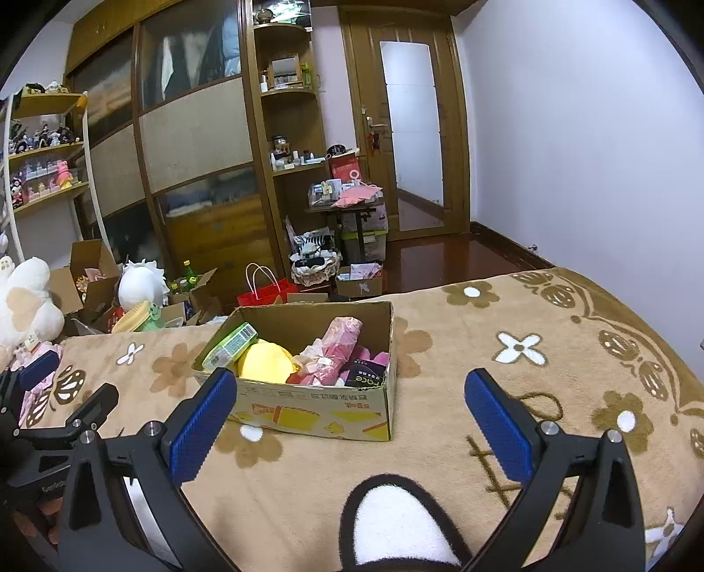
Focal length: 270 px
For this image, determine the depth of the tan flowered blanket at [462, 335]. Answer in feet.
1.4 ft

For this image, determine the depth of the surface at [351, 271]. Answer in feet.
4.7 ft

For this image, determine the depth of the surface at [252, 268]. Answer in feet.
4.9 ft

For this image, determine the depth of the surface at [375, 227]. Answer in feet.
5.4 ft

